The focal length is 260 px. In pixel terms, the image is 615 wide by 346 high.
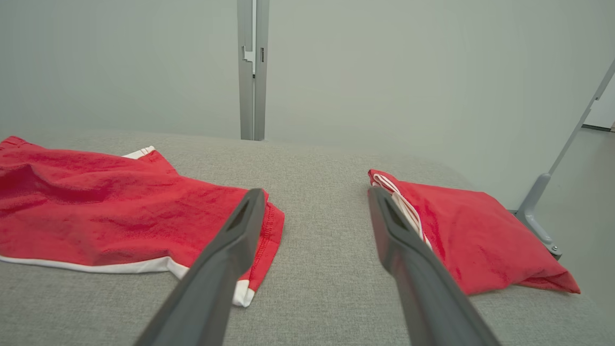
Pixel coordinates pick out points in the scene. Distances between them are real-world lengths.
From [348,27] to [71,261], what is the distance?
0.66m

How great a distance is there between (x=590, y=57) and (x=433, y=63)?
1.424ft

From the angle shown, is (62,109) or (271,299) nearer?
(271,299)

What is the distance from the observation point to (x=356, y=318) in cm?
21.2

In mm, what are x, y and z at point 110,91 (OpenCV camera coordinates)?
(-522, -216, 679)

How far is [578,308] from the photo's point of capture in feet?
0.82

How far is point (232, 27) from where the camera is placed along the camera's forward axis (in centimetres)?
61.8

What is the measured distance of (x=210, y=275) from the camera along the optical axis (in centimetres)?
7.0

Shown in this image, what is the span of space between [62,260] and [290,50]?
60.6cm

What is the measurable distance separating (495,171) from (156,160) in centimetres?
95.1

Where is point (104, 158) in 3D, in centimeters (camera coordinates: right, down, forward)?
(-20.6, -1.5, 26.0)

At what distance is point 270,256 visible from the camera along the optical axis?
0.813ft

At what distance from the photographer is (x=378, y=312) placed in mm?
218

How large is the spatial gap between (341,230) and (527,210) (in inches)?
37.79

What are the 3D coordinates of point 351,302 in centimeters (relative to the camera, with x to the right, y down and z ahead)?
(3.7, 11.0, 22.2)

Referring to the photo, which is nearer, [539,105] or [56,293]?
[56,293]

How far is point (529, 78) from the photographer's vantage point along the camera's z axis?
0.69 m

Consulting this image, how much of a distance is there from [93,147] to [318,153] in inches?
13.62

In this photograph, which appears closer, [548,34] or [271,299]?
[271,299]

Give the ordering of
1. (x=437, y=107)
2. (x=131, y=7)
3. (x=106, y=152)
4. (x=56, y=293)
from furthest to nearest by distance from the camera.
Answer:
(x=437, y=107), (x=131, y=7), (x=106, y=152), (x=56, y=293)

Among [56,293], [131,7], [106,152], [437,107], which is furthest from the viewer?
[437,107]

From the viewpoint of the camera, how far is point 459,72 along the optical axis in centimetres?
68.3

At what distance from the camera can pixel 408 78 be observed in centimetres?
69.0
